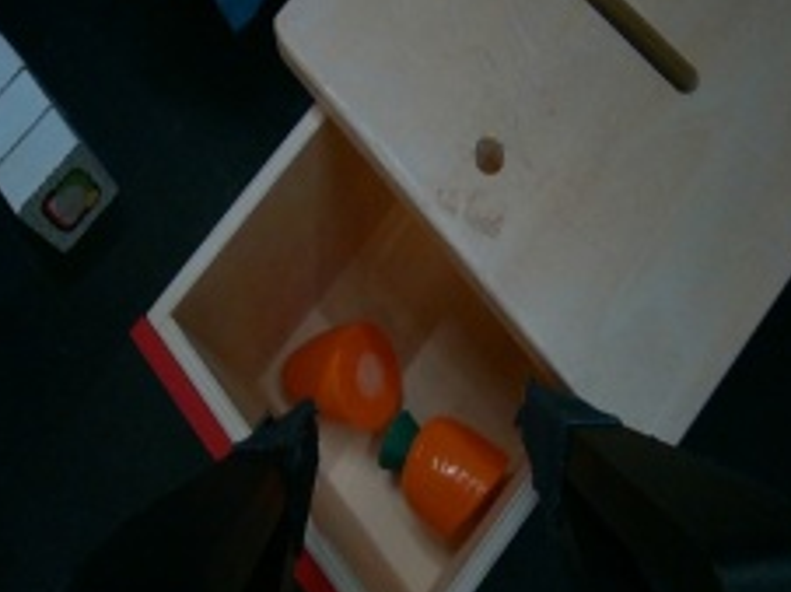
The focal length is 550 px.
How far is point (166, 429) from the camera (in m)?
0.254
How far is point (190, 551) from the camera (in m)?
0.081
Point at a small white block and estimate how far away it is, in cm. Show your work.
Location: (50, 141)
Opposite edges: (19, 147), (50, 174)
Size in the image = sqrt((50 - 19)**2 + (174 - 147)**2) = 41 px
True size ~ 1.9 cm
Depth = focal length * true size / size in the image = 550 * 1.9 / 41 = 25.5 cm
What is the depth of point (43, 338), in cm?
26.8
